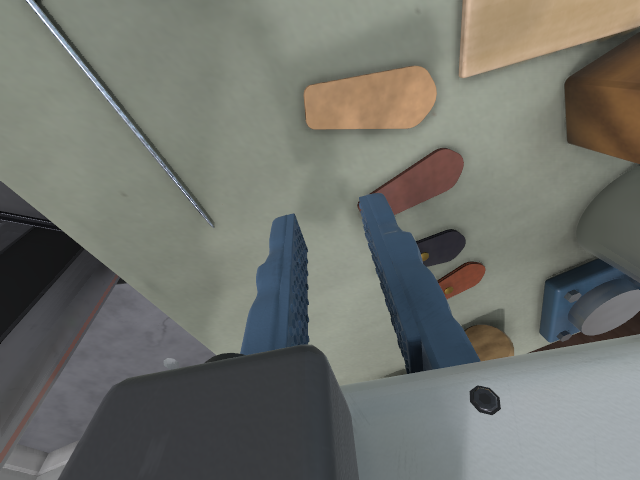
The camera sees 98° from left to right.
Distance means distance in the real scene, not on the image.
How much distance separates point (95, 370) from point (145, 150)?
1587 mm

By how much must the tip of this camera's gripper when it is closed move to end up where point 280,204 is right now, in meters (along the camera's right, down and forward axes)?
(-0.018, -0.019, 0.052)

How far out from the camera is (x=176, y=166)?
6.43 inches

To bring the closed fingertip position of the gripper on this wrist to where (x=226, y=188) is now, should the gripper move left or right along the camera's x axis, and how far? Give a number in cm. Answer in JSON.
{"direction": "left", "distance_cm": 5.1}

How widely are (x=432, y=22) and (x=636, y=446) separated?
0.181 m

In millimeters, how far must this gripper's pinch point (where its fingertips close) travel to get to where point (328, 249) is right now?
83

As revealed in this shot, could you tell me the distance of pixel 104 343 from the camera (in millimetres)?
1188

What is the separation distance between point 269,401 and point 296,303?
6.1 cm

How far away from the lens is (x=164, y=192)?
0.170 metres

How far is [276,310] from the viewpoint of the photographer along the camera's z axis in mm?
83

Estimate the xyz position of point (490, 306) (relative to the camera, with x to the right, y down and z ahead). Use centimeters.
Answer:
(18.4, 7.2, 29.9)

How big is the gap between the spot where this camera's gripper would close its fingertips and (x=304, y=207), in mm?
60

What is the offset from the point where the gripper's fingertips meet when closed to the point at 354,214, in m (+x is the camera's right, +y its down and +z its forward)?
(0.034, -0.014, 0.067)

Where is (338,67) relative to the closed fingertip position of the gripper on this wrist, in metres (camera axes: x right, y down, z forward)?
(0.019, -0.089, 0.014)

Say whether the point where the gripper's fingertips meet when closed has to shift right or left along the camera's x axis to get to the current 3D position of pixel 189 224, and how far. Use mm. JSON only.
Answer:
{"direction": "left", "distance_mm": 78}

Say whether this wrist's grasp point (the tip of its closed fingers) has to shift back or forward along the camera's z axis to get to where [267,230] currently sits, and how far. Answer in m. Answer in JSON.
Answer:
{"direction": "forward", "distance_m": 0.062}

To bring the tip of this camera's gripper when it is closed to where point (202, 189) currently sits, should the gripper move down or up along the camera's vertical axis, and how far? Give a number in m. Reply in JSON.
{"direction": "up", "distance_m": 0.027}

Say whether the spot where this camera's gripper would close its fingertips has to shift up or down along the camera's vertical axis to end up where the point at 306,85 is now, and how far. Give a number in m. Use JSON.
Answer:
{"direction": "up", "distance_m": 0.080}

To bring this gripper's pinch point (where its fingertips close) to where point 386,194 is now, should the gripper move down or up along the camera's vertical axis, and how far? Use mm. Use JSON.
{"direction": "up", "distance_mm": 27}

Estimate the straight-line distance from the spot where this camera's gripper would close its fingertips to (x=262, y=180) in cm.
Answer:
6.0
